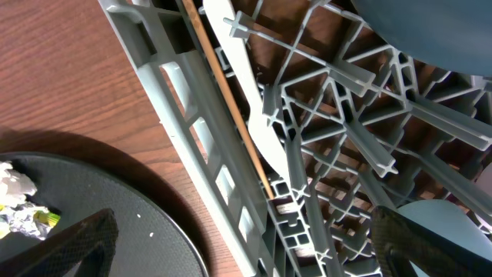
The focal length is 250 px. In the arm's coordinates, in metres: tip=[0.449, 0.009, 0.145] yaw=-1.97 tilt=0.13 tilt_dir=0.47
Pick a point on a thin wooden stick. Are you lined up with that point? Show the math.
Thin wooden stick: at (234, 111)
Spot straight below the gripper: (259, 129)
Error right in the image ≈ -0.022 m
Error up in the image ≈ 0.014 m
Image right, in the arm's axes = (cos(yaw), sin(yaw)) = (cos(-1.97), sin(-1.97)) = (-0.389, -0.921)
Image up, in the arm's axes = (-sin(yaw), cos(yaw)) = (0.921, -0.389)
Move = error right · image right + error up · image up = -0.022 · (-0.389, -0.921) + 0.014 · (0.921, -0.389) = (0.021, 0.015) m
New position = tip + move = (0.449, 0.009) + (0.021, 0.015) = (0.470, 0.024) m
Length of the move = √(0.021² + 0.015²) = 0.026 m
Lined up (within 0.02 m)? 0.026 ≥ 0.02, so no
